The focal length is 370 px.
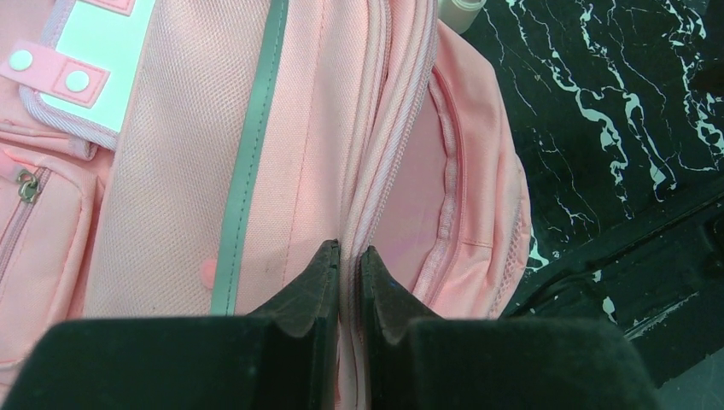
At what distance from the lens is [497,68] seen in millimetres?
355

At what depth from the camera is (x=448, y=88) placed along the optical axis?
0.791 feet

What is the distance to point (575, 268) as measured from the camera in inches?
13.55

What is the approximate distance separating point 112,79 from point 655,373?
48.8 centimetres

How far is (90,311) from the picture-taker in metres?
0.16

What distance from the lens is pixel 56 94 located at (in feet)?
0.65

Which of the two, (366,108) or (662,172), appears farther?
(662,172)

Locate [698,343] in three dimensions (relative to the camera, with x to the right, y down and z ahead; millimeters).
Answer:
(323, 127, 343)

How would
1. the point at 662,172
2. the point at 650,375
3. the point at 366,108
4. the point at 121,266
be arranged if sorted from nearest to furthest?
the point at 366,108
the point at 121,266
the point at 650,375
the point at 662,172

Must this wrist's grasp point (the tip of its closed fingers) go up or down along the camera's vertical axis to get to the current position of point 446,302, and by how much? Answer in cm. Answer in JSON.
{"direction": "down", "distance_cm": 4.1}

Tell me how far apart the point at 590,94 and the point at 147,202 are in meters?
0.40

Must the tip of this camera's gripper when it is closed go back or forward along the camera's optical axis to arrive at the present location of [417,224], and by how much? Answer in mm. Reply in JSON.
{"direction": "forward", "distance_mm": 92}

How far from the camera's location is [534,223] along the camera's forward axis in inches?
13.43

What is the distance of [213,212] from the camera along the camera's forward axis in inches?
6.63

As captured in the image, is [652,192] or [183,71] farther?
[652,192]

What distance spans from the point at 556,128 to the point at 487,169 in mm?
166

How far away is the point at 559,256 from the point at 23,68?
41.7 cm

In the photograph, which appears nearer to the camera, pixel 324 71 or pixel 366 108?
pixel 366 108

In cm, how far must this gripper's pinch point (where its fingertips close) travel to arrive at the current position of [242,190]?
5.6

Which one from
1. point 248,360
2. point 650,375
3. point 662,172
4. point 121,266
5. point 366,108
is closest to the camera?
point 248,360

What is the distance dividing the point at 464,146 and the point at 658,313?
274 mm

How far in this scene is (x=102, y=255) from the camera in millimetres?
160

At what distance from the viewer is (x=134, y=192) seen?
163 millimetres

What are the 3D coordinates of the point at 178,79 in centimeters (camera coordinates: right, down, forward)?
(-8.2, -6.0, 17.0)

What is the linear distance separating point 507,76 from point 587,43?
0.317ft

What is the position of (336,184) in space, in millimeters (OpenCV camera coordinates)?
(-7, -10, 149)

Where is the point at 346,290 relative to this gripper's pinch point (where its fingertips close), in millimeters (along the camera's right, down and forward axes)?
(-1, 10, -23)
